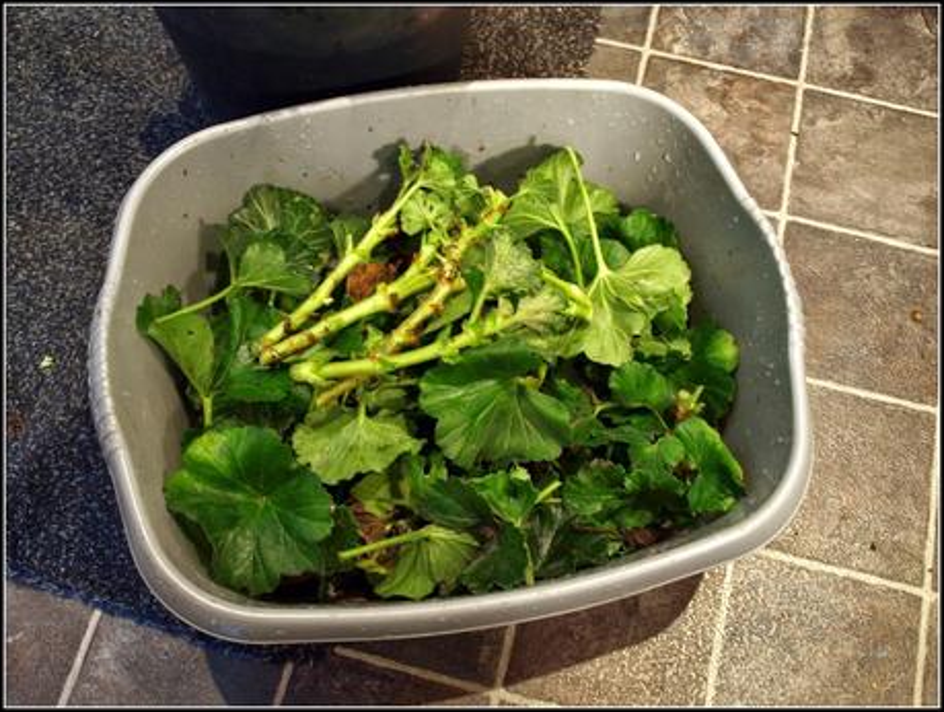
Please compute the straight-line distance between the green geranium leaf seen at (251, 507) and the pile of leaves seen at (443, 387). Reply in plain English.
distance from the green geranium leaf seen at (251, 507) to the pile of leaves seen at (443, 387) is roughly 11.7 centimetres
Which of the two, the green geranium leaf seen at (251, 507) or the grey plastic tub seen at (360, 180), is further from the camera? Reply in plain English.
Comparing the grey plastic tub seen at (360, 180) and the green geranium leaf seen at (251, 507), the more distant object is the grey plastic tub.
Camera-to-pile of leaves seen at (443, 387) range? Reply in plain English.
The range from the camera to the pile of leaves seen at (443, 387) is 74.8 centimetres.
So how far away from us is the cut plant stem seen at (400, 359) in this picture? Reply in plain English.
The depth of the cut plant stem seen at (400, 359) is 76.1 centimetres.
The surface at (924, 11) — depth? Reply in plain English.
The surface at (924, 11) lies at roughly 114.5 centimetres from the camera.
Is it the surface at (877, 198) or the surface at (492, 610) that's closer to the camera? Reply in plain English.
Between the surface at (877, 198) and the surface at (492, 610), the one that comes first in depth is the surface at (492, 610).
